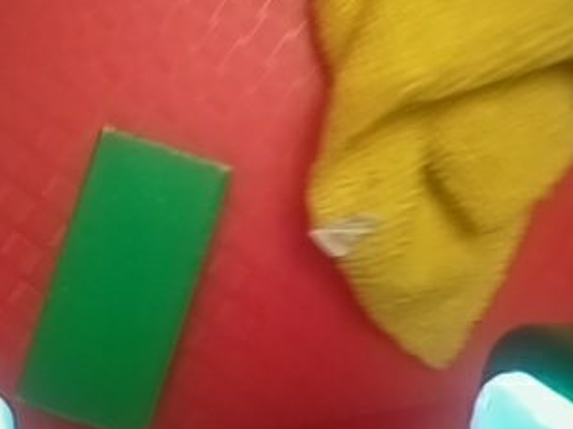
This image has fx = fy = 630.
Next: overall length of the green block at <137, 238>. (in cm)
6.2cm

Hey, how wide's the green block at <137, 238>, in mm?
29mm

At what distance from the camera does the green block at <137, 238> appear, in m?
0.136m

